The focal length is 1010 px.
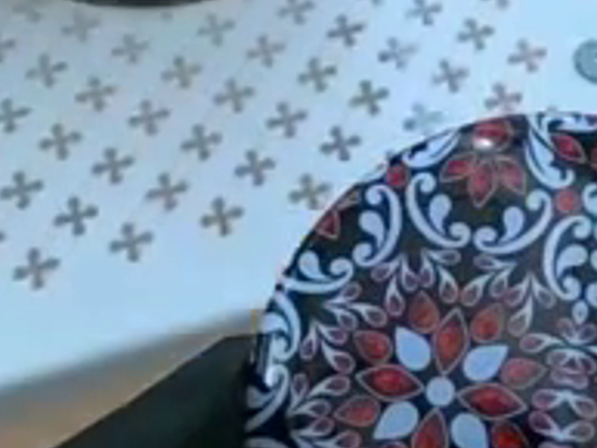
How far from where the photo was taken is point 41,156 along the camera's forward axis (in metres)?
0.190

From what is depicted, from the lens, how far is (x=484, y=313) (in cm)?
9.1

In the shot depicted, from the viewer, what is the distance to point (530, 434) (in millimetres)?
87

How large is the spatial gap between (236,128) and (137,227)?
26 mm

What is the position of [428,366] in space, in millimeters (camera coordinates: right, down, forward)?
(12, 13, 91)

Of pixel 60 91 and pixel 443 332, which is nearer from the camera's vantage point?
pixel 443 332

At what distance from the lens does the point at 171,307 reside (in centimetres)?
17.5

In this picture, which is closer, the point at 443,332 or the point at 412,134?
the point at 443,332

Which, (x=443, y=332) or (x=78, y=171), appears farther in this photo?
(x=78, y=171)

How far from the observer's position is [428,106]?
0.618 feet

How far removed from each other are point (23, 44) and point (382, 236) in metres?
0.126

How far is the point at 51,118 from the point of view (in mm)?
193

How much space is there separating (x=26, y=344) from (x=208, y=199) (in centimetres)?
3.8

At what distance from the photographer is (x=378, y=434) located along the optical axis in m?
0.090

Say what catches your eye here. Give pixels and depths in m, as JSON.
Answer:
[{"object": "round candle stick holder", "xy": [549, 437], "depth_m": 0.086}]

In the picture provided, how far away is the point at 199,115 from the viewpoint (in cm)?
19.1

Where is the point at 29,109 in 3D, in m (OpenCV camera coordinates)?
(-0.048, -0.021, 0.194)
